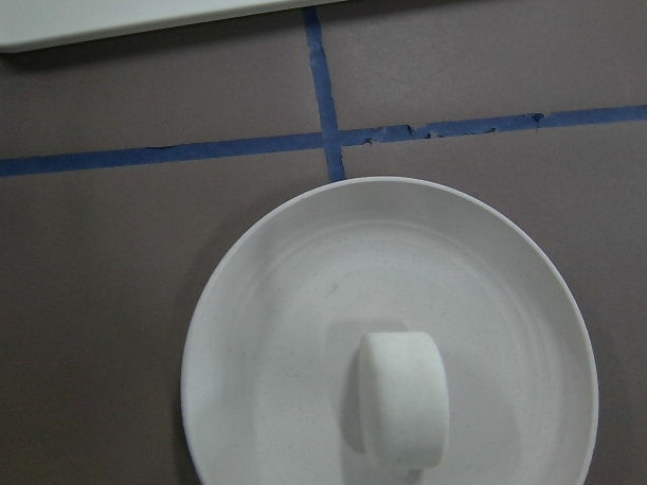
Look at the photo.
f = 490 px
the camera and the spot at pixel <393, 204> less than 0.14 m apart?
no
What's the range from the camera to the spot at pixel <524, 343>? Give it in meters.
0.263 m
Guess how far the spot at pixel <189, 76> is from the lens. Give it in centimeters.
29.2 cm
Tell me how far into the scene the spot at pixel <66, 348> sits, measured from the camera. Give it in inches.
9.9 in
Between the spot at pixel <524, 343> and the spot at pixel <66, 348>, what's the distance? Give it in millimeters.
239 mm
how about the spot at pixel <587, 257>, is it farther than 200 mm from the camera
yes
